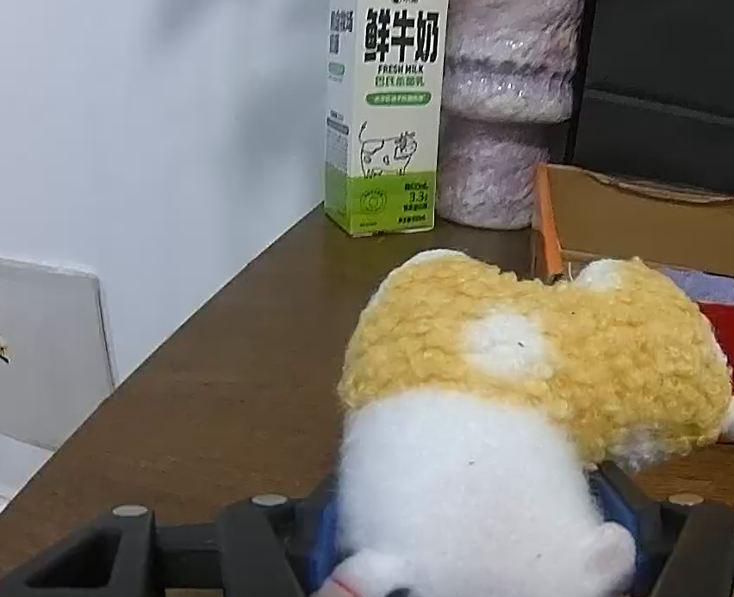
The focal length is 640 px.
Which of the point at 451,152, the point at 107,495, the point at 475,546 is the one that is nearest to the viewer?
the point at 475,546

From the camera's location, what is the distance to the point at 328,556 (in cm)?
10.5

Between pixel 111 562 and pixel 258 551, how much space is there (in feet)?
0.09

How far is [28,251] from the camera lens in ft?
2.69

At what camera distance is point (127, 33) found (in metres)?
0.66

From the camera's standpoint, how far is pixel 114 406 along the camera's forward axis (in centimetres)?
28.2

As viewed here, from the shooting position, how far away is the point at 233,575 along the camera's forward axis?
8.0 cm

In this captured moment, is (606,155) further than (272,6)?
No

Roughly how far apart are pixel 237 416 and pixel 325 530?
0.589 feet

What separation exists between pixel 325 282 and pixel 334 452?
172mm

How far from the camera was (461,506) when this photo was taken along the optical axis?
10.5 centimetres

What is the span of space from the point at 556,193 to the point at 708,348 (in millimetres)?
319

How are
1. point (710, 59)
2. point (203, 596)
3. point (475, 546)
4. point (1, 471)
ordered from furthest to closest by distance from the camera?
point (1, 471), point (710, 59), point (203, 596), point (475, 546)

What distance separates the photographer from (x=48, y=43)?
2.265 ft

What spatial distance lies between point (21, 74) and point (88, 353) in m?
0.39

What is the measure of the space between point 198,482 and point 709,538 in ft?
0.65

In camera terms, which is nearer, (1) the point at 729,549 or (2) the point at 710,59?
(1) the point at 729,549

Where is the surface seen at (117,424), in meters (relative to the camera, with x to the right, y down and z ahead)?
(-0.113, 0.054, 0.269)

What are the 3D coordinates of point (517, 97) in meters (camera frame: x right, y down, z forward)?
(0.110, -0.153, 0.463)

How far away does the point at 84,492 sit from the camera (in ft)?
0.75

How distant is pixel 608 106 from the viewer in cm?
45.9

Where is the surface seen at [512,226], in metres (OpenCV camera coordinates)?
(0.118, -0.060, 0.519)
